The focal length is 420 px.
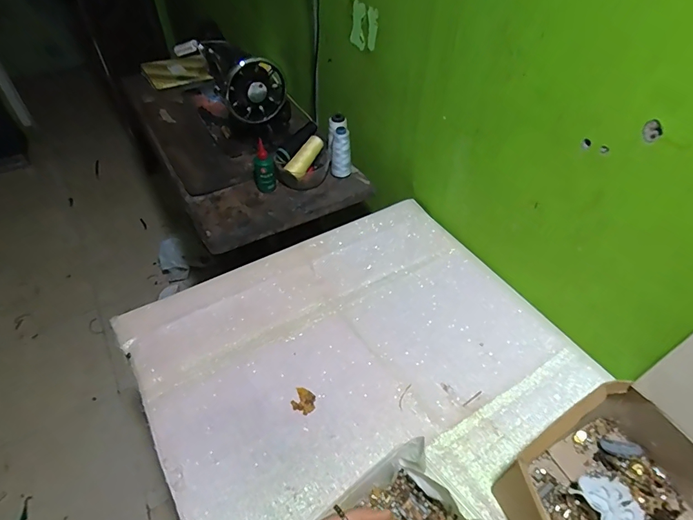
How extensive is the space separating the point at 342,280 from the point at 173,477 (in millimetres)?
382

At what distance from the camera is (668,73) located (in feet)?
1.390

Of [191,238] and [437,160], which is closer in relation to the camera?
[437,160]

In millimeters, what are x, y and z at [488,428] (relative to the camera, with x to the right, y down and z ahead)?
(193, 229, 567)

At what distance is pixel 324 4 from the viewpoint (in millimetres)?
851

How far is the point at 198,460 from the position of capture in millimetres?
536

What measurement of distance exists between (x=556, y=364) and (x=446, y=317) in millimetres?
176

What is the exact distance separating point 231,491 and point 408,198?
24.54 inches

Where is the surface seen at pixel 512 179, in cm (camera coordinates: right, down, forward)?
(25.8, -12.6, 65.1)

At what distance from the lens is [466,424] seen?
571mm

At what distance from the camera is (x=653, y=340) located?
53.9 centimetres

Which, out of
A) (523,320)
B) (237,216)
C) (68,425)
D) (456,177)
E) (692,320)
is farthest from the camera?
(68,425)

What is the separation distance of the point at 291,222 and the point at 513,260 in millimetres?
434

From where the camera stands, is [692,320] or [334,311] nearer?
[692,320]

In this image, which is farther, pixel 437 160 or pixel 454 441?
pixel 437 160

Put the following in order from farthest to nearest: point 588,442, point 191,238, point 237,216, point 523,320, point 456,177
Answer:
point 191,238
point 237,216
point 456,177
point 523,320
point 588,442

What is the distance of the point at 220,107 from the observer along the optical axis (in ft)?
3.561

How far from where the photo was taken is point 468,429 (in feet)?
1.860

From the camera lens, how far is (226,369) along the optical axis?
25.06 inches

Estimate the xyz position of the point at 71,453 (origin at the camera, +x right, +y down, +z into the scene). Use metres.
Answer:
(-0.793, 0.559, 1.204)

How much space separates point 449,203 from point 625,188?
0.335 m

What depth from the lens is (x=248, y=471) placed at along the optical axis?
0.529m

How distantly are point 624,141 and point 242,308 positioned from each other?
588 millimetres
